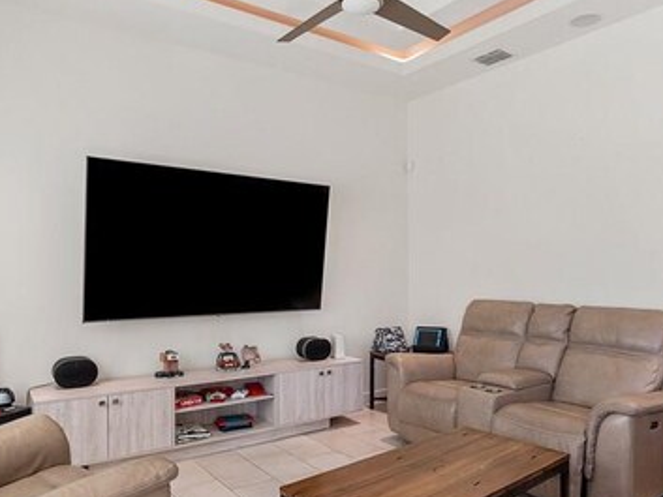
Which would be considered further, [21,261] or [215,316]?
[215,316]

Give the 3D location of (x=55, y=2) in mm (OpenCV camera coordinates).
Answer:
(-1646, -1461, 3560)

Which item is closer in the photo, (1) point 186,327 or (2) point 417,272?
(1) point 186,327

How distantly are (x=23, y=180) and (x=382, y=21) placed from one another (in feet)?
8.60

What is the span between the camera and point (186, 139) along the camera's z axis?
4166mm

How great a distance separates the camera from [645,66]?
3563 millimetres

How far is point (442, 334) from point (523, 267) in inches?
36.5

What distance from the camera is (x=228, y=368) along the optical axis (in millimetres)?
4037

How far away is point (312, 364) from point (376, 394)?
3.46ft

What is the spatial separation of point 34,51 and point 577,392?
13.0 feet

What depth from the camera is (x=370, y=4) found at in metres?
2.55

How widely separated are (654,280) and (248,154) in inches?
119

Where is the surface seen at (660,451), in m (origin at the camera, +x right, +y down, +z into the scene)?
(1.69, 1.04, 2.67)

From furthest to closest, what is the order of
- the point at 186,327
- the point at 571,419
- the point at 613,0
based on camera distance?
1. the point at 186,327
2. the point at 613,0
3. the point at 571,419

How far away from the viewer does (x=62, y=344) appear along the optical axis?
3628 mm

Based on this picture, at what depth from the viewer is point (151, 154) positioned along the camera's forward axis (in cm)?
402

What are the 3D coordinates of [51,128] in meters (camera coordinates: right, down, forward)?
(-1.75, -0.74, 3.67)

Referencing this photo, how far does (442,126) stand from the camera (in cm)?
501

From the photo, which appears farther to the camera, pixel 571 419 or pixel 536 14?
pixel 536 14

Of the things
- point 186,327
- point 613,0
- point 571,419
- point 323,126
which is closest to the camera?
point 571,419

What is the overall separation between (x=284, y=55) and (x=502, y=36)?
62.1 inches

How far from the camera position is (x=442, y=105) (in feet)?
16.5

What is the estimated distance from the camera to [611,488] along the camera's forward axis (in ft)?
8.23
